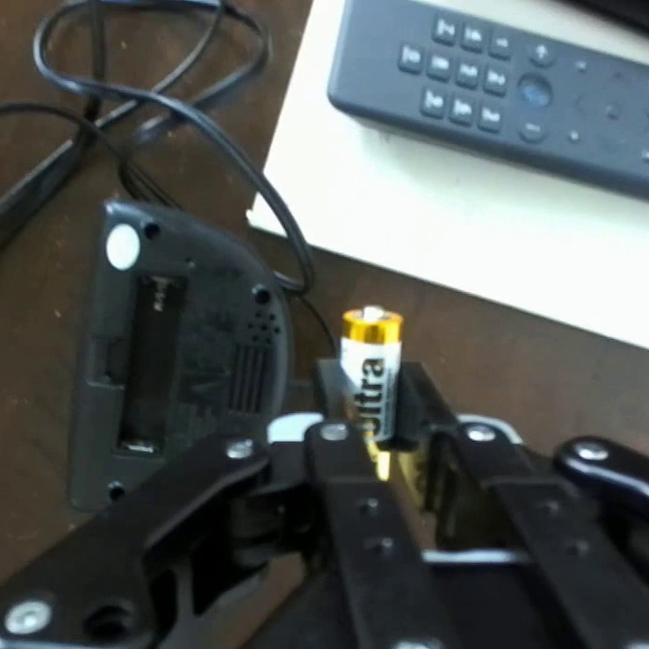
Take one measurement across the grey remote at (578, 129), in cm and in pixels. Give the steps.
Real size ~ 4.3 cm
Edges: (565, 176), (600, 53)
Size in pixels = sqrt((600 - 565)**2 + (176 - 53)**2) = 128 px
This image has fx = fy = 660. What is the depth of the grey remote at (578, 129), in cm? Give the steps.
Distance = focal length * real size / size in pixels = 660 * 4.3 / 128 = 22.2 cm
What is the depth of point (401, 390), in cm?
16.3
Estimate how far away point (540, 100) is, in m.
0.21
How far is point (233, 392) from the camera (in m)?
0.21
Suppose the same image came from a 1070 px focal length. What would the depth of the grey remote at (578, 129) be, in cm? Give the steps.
Distance = focal length * real size / size in pixels = 1070 * 4.3 / 128 = 35.9 cm
